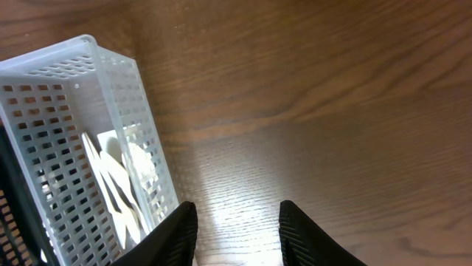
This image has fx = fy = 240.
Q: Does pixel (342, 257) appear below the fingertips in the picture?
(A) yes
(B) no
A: (A) yes
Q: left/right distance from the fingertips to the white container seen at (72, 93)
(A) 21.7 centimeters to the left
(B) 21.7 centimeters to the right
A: (A) 21.7 centimeters to the left
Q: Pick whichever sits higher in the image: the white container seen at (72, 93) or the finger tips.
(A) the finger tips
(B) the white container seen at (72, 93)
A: (B) the white container seen at (72, 93)
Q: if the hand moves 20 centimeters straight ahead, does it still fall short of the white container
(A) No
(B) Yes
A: (B) Yes
